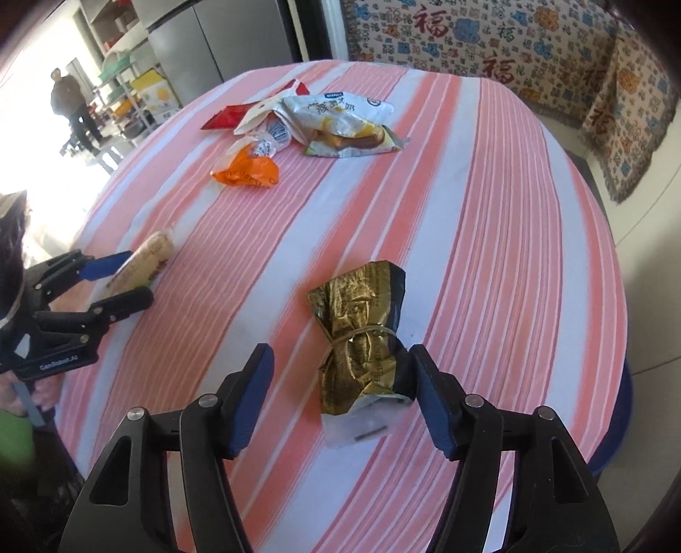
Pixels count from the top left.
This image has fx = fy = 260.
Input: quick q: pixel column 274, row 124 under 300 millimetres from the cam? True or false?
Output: True
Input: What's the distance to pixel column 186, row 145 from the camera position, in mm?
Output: About 250 millimetres
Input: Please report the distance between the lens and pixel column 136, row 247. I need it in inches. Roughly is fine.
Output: About 8 inches
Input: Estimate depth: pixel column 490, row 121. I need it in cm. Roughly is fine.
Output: About 20 centimetres
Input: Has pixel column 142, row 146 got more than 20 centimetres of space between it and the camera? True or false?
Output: True
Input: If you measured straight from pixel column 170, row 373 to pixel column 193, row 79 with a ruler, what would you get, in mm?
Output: About 1318 millimetres
